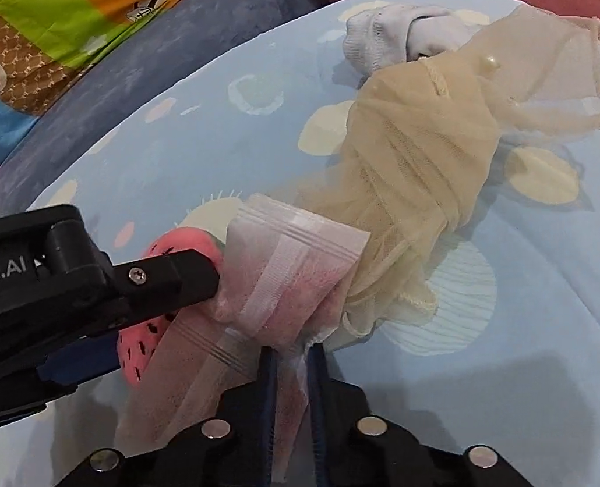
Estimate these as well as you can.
whats closer to the camera the spot at pixel x=307, y=227 or the dark blue cushion seen at x=184, y=48
Tell me briefly.
The spot at pixel x=307, y=227 is nearer.
Quick one: depth of the spot at pixel x=571, y=254? Measure in millimeters. No need to be exact. Tell me briefly.
Close to 103 mm.
What's the distance between the dark blue cushion seen at x=184, y=48 and the translucent plastic zip bag seen at x=282, y=275? Measure in millimeters. No need to be exact. Tell me briefly.
Best guess: 492 mm.
From where the camera stands, is the spot at pixel x=268, y=351 or the spot at pixel x=198, y=100 closer? Tell me briefly.
The spot at pixel x=268, y=351 is closer to the camera.
